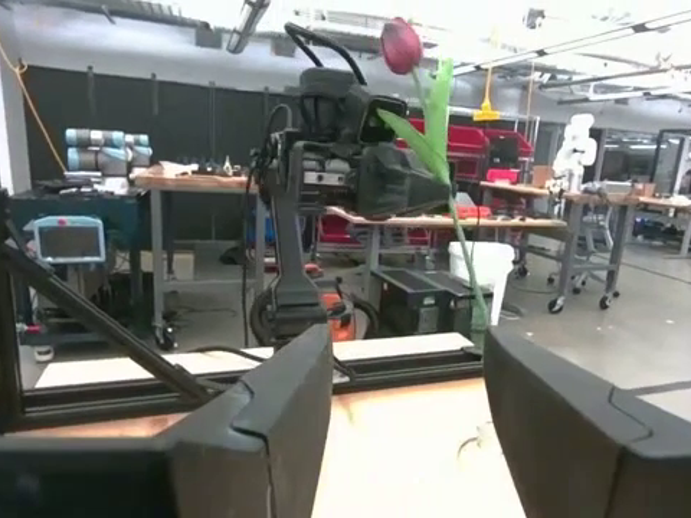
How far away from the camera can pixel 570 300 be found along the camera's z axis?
13.009 ft

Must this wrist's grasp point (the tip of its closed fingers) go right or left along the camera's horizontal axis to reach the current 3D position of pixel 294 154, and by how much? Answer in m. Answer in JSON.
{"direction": "left", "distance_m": 0.056}

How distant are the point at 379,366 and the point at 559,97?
17.578 ft

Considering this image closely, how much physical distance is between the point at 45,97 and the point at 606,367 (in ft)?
14.710

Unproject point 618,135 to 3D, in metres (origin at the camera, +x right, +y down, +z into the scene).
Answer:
(3.123, -1.409, 5.176)

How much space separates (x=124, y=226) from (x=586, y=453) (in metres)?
2.597

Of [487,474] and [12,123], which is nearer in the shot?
[487,474]

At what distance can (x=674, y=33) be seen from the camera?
185.27 inches

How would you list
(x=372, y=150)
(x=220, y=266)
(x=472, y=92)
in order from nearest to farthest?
(x=372, y=150) → (x=220, y=266) → (x=472, y=92)

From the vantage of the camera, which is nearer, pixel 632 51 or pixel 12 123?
pixel 12 123

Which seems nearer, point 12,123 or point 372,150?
point 372,150

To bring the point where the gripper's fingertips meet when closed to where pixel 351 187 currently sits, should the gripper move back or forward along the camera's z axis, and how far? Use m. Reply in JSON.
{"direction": "forward", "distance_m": 0.294}

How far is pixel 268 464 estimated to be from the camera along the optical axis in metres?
0.060

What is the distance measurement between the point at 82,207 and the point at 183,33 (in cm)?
283.9

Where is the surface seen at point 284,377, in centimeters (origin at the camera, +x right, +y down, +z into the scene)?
(-1.0, 1.9, 7.6)

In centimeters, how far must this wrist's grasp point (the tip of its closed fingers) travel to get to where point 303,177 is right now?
28.8

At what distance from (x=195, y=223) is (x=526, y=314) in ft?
8.338

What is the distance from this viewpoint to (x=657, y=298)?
13.610ft

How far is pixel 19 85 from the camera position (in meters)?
3.749

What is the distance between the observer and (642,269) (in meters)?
5.058

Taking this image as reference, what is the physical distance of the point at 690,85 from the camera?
16.345ft

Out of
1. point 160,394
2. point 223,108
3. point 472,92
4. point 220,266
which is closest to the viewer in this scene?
point 160,394

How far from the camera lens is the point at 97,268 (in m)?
2.568

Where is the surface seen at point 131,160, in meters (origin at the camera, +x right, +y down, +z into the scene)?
(-1.166, -0.539, 2.583)

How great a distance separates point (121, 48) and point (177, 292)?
2.591 m

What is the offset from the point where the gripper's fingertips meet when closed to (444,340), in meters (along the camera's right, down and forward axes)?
(0.178, 0.139, 0.790)

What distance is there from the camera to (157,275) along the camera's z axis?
260.1cm
